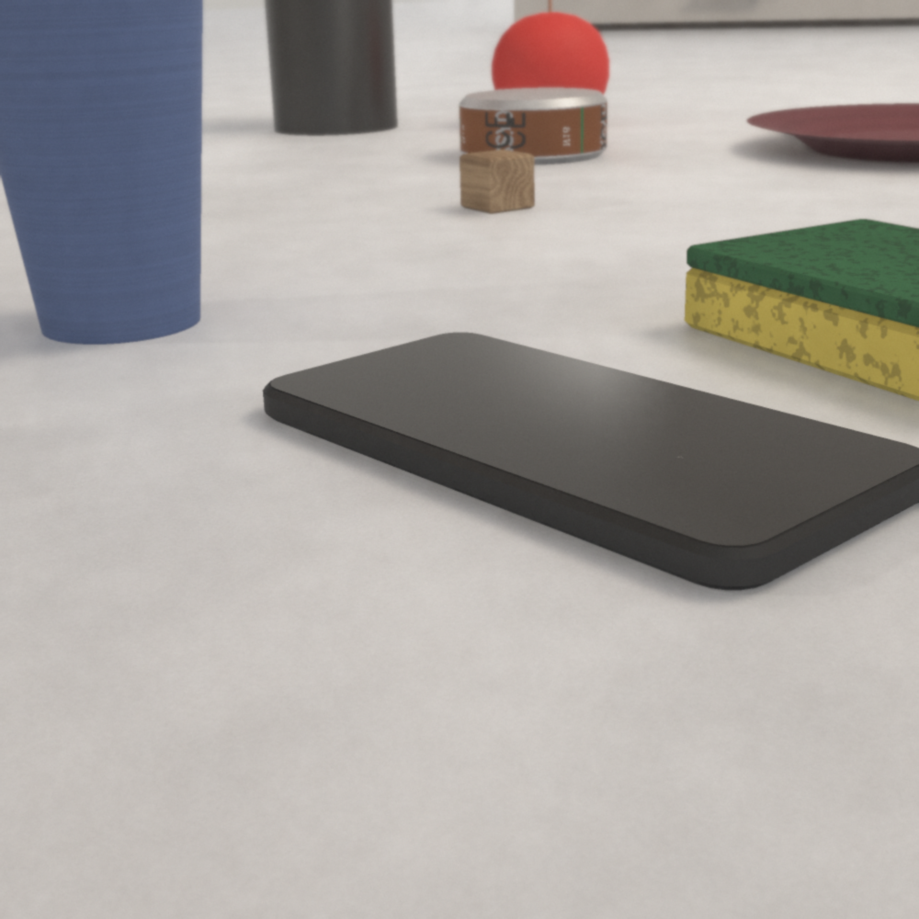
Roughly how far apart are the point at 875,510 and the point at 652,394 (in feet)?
0.231

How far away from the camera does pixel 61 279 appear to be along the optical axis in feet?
1.234

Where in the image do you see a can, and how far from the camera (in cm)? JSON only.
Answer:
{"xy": [536, 123], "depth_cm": 70.2}

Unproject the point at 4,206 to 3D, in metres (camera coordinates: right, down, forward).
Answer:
(-0.224, -0.124, 0.632)

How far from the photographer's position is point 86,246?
37.0 cm

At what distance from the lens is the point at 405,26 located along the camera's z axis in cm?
274.8

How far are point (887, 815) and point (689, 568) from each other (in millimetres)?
67

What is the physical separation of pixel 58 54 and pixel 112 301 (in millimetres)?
70

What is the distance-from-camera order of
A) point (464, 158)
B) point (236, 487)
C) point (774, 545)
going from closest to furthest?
point (774, 545), point (236, 487), point (464, 158)

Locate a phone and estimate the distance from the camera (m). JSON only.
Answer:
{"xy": [608, 454], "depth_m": 0.261}

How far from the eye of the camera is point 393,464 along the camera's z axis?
0.914 feet

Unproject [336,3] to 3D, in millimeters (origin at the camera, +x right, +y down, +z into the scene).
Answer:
(-81, -300, 846)

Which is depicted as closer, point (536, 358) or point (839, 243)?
point (536, 358)

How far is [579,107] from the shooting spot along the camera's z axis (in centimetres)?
70.6

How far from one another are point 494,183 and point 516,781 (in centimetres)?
42.9

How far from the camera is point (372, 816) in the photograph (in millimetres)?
164

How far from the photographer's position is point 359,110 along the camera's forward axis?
0.875 meters

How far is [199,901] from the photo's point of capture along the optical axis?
0.492 feet

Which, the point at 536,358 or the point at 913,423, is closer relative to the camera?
the point at 913,423
